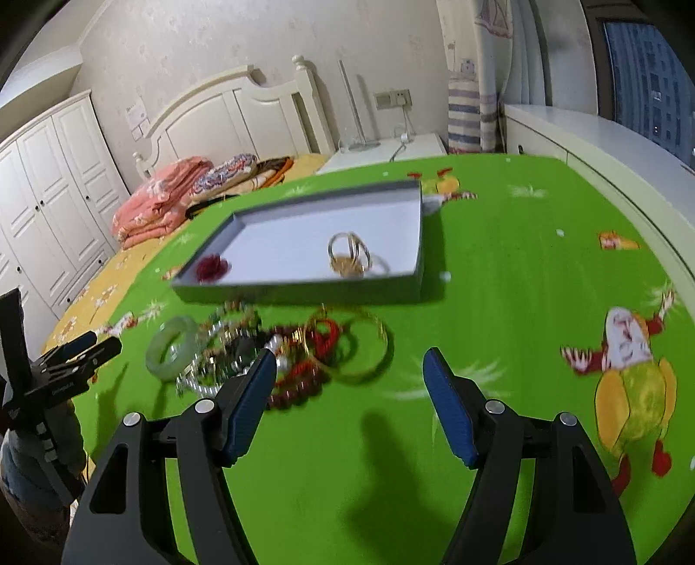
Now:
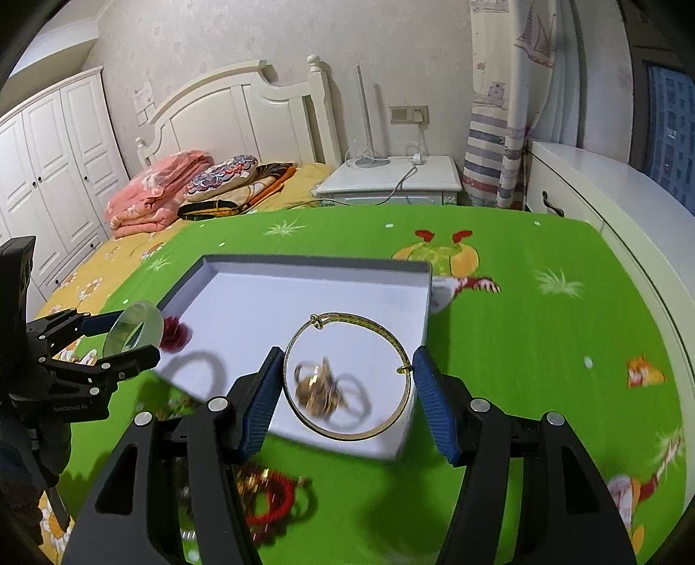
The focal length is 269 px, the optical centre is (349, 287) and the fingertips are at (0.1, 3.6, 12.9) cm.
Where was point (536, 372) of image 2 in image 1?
[516, 242]
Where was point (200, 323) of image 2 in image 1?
[236, 261]
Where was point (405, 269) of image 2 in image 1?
[400, 189]
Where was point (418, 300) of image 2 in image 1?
[413, 211]
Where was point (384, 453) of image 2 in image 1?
[404, 275]
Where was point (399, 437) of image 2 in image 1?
[413, 265]
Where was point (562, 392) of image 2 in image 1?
[543, 255]
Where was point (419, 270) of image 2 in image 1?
[411, 187]
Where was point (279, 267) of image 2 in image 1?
[300, 208]
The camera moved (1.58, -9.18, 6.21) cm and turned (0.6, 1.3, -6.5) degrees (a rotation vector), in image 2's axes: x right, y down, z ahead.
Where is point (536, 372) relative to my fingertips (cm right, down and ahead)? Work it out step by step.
Same point in image 1: (516, 242)
Lens distortion: too large to triangulate
Depth ≈ 16.4 cm
Right of the camera ≈ 14.5 cm
Down from the camera ≈ 6.6 cm
From the fingertips = (right, down, depth) - fingertips = (14.5, 6.6, 16.4) - (0.1, 3.6, 12.9) = (14.4, 3.0, 3.5) cm
Would closing now pinch that exact spot? no
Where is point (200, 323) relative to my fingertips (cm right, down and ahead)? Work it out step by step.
Same point in image 1: (236, 261)
Lens distortion: too large to triangulate
Depth ≈ 26.8 cm
Right of the camera ≈ -16.8 cm
Down from the camera ≈ 4.1 cm
From the fingertips = (right, down, depth) - fingertips = (-16.8, 4.1, 26.8) - (0.1, 3.6, 12.9) = (-16.9, 0.5, 13.9) cm
Would closing now pinch that exact spot? no
